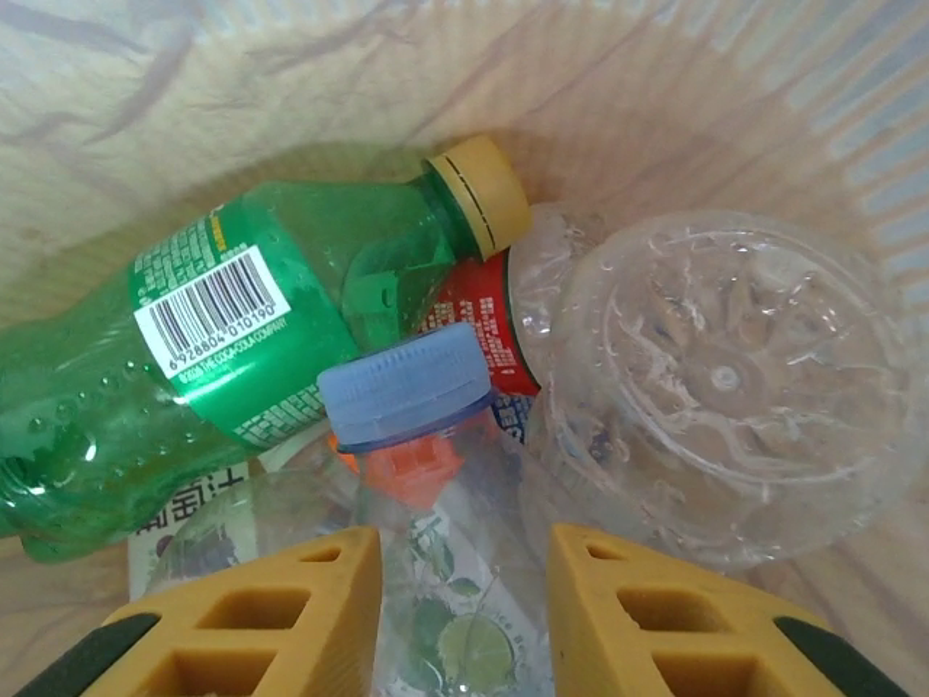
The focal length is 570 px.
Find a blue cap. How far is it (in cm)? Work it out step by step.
Position in the image: (401, 391)
Edge pixels: (330, 418), (485, 361)
Apparent size = sqrt((485 - 330)^2 + (418 - 361)^2) = 165 px
Physical size ≈ 2.9 cm
Distance = focal length * physical size / apparent size = 570 * 2.9 / 165 = 10.0 cm
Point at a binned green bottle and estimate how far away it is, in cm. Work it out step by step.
Position in the image: (182, 369)
Edge pixels: (185, 230), (300, 428)
Apparent size = sqrt((300 - 185)^2 + (428 - 230)^2) = 229 px
Physical size ≈ 5.4 cm
Distance = focal length * physical size / apparent size = 570 * 5.4 / 229 = 13.4 cm
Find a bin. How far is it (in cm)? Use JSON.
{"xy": [633, 109], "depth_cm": 12.4}
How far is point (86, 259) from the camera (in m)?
0.162
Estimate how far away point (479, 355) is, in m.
0.105
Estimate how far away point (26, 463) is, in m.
0.131
